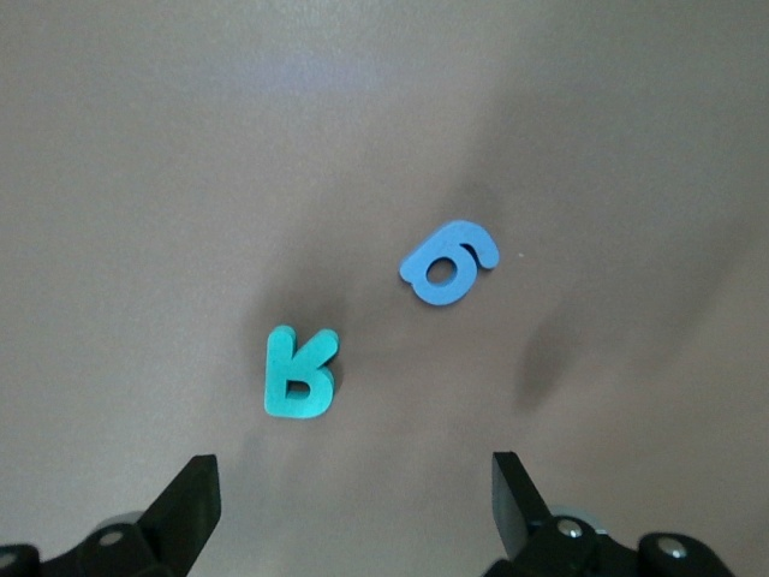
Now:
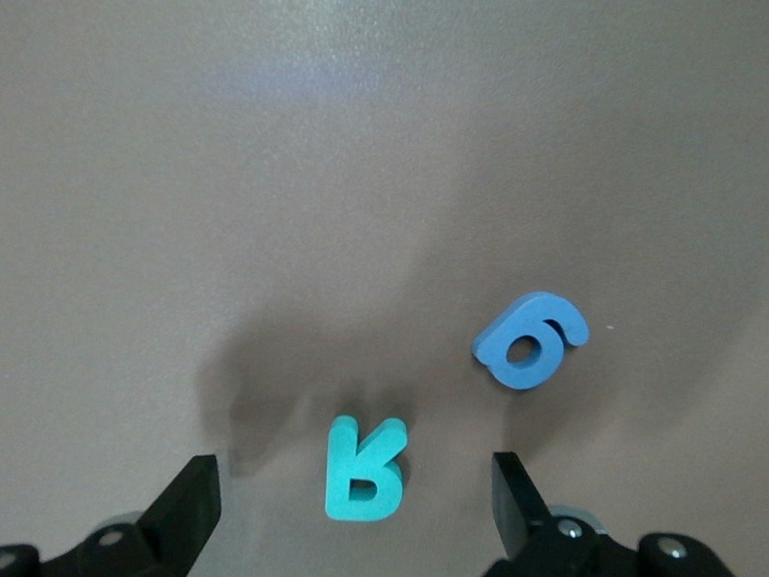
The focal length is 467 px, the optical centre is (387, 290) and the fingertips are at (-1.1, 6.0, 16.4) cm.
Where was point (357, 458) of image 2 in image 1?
[293, 362]
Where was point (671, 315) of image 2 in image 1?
[573, 246]
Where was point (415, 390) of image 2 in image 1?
[346, 302]
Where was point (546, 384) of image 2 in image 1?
[460, 301]
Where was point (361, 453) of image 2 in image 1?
[296, 358]
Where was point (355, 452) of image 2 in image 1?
[291, 357]
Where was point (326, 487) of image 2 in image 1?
[265, 387]
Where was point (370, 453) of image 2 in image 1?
[305, 358]
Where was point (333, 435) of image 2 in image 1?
[272, 342]
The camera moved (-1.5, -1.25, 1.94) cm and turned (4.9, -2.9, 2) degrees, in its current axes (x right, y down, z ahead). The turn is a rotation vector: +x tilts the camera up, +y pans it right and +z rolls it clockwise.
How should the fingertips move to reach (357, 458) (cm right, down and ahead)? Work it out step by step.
In image 1: (293, 362)
Lens distortion: small
Corrected for the turn = (293, 362) rotated by (-4.9, 2.9, -2) degrees = (319, 406)
Disparity in y = 406 − 458 = -52 px
Pixels from centre = 406 − 290 = 116 px
Depth = (focal length × move down − pixels from centre × move ahead) / disparity = (467 × (-1.25) − 116 × 1.94) / (-52) = (-583.75 − 225.04) / (-52) = -808.79 / (-52) = 15.6 cm
Right of the camera = (x − centre x) × depth / focal length = (357 − 387) × 15.6 / 467 = -1.0 cm
Down from the camera = (y − centre y) × depth / focal length = (458 − 290) × 15.6 / 467 = 5.6 cm
From the fingertips = (right, down, depth) − fingertips = (-1.0, 5.6, 15.6) − (-1.1, 6.0, 16.4) = (0.1, -0.4, -0.8) cm
Between the fingers? yes
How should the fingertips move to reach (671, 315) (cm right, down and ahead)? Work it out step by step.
In image 1: (573, 246)
Lens distortion: small
Corrected for the turn = (573, 246) rotated by (-4.9, 2.9, -2) degrees = (599, 279)
Disparity in x = 599 − 671 = -72 px
Pixels from centre = 599 − 387 = 212 px
Depth = (focal length × move right − pixels from centre × move ahead) / disparity = (467 × (-1.5) − 212 × 1.94) / (-72) = (-700.5 − 411.28) / (-72) = -1111.78 / (-72) = 15.4 cm
Right of the camera = (x − centre x) × depth / focal length = (671 − 387) × 15.4 / 467 = 9.4 cm
Down from the camera = (y − centre y) × depth / focal length = (315 − 290) × 15.4 / 467 = 0.8 cm
From the fingertips = (right, down, depth) − fingertips = (9.4, 0.8, 15.4) − (-1.1, 6.0, 16.4) = (10.5, -5.2, -1.0) cm
Between the fingers? no
